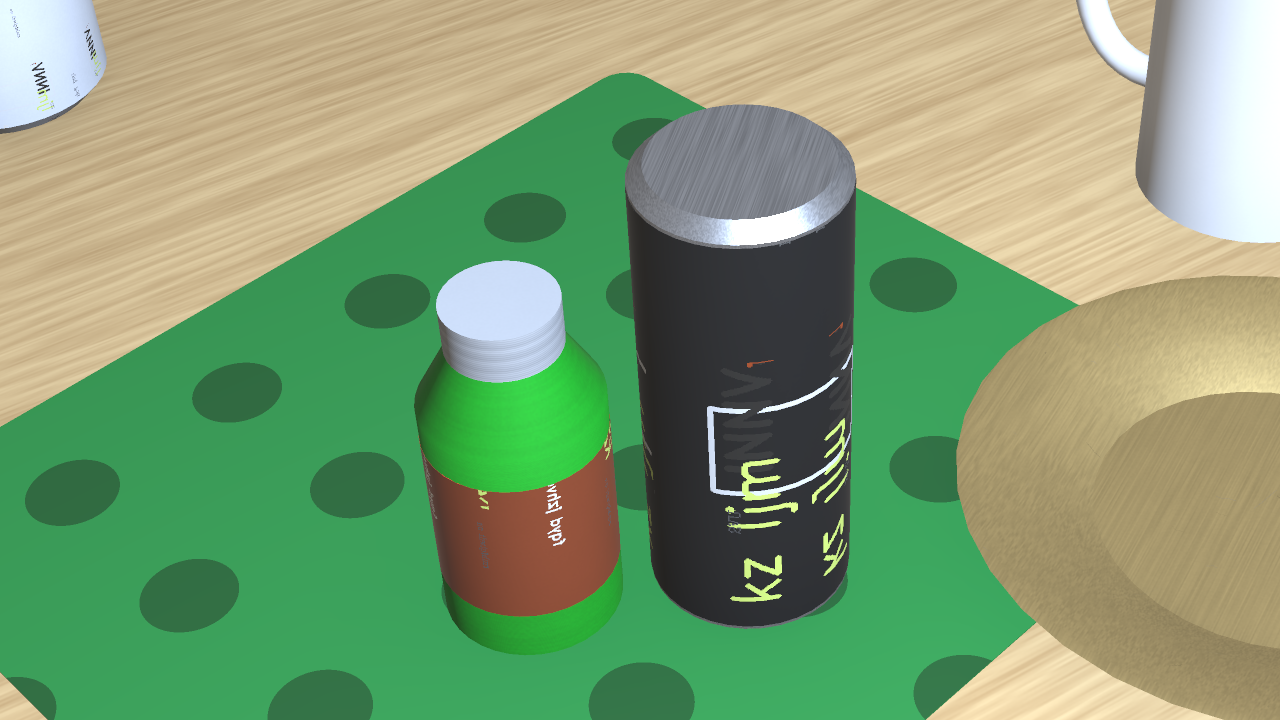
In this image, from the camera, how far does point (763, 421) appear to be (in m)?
0.50

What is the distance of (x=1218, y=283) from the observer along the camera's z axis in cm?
62.4

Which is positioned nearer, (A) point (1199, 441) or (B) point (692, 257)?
(B) point (692, 257)

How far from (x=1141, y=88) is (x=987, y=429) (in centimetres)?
20.2

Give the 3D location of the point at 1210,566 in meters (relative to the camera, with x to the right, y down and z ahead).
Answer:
(0.150, 0.054, 0.557)

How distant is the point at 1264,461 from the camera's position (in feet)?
1.92

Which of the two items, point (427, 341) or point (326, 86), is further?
point (326, 86)

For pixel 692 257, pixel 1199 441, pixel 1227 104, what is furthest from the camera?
pixel 1227 104

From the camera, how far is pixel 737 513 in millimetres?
521

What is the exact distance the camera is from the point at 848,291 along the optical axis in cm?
49.5

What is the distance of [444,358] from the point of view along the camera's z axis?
0.51 metres

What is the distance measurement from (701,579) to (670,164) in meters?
0.12

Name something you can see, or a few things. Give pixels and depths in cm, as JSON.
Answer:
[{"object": "can", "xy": [745, 359], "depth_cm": 48.8}]

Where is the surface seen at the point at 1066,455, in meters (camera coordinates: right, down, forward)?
(0.118, 0.026, 0.585)

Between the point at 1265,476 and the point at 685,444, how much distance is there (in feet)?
0.57

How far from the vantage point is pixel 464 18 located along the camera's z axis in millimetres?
789

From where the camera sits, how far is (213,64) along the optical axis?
0.77 metres

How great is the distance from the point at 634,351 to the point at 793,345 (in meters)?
0.16
